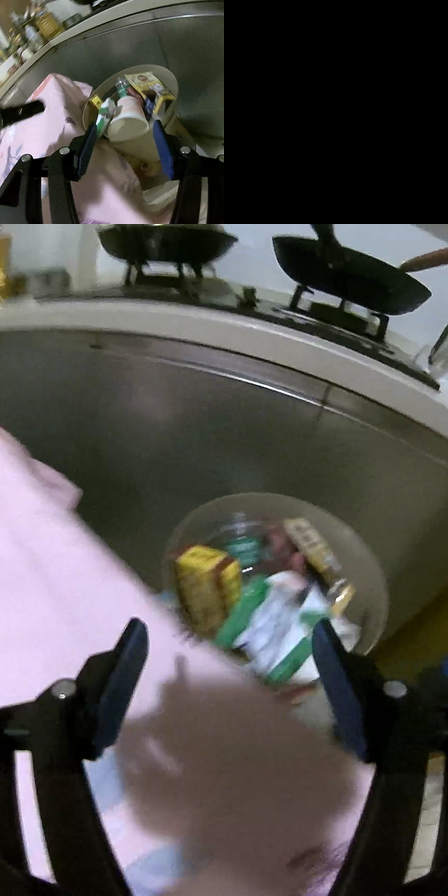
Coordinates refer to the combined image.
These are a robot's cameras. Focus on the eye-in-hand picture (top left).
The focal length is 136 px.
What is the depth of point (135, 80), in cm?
29.1
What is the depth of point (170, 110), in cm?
20.5
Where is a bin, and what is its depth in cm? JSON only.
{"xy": [169, 78], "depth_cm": 27.1}
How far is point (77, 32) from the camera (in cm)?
56.3
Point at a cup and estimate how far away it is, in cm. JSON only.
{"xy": [128, 117], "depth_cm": 20.2}
